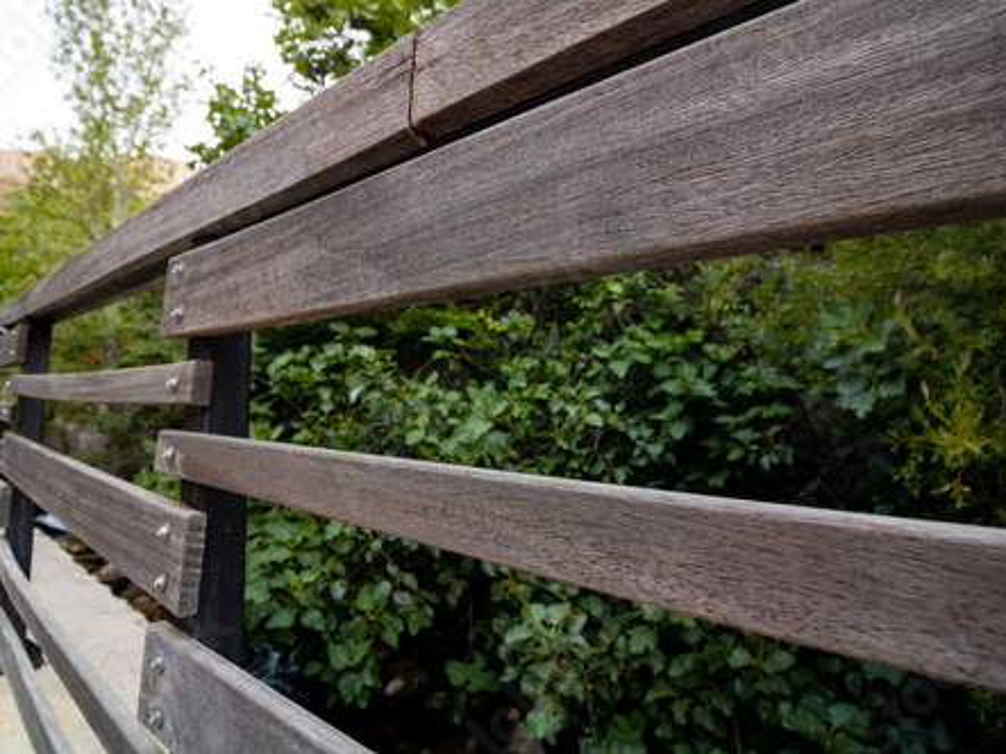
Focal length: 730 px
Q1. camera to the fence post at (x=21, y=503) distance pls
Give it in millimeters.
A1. 2410 millimeters

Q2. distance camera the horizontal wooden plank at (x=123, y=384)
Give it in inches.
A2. 64.4 inches

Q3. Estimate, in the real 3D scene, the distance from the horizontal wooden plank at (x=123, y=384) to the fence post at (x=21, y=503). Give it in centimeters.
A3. 113.8 centimeters

